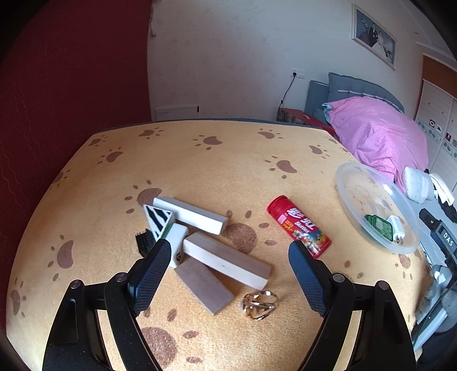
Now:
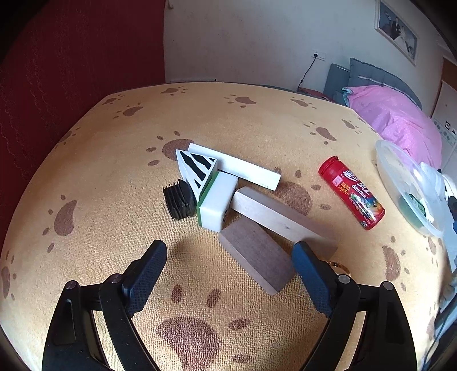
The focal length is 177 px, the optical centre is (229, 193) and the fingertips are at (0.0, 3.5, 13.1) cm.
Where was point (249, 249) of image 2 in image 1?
[193, 282]
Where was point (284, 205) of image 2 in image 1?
[228, 246]
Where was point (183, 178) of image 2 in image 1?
[149, 228]
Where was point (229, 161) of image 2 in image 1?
[183, 212]
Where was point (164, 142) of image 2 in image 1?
[138, 191]
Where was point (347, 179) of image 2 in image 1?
[290, 217]
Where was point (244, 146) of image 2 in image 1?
[202, 193]
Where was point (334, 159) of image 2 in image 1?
[281, 198]
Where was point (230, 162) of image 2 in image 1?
[184, 213]
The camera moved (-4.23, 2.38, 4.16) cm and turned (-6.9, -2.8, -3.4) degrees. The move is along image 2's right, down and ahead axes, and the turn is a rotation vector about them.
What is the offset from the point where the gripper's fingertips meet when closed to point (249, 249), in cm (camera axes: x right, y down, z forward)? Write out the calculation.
Match in image 1: (193, 282)
Lens distortion: too large to triangulate
Estimated depth ≈ 11.5 cm
Right of the camera ≈ 1.4 cm
Down from the camera ≈ 3.8 cm
From the fingertips = (right, down, depth) - fingertips = (1.4, 3.8, 11.5) - (0.0, 3.5, 13.1) = (1.4, 0.3, -1.6) cm
Between the fingers? yes
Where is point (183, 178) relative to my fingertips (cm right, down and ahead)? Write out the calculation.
Match in image 1: (149, 228)
Lens distortion: too large to triangulate
Estimated depth ≈ 14.6 cm
Right of the camera = (x - centre x) * depth / focal length = (183 - 229) * 14.6 / 177 = -3.8 cm
Down from the camera = (y - centre y) * depth / focal length = (178 - 193) * 14.6 / 177 = -1.2 cm
From the fingertips = (right, down, depth) - fingertips = (-3.8, -1.2, 14.6) - (0.0, 3.5, 13.1) = (-3.8, -4.7, 1.5) cm
Between the fingers? no
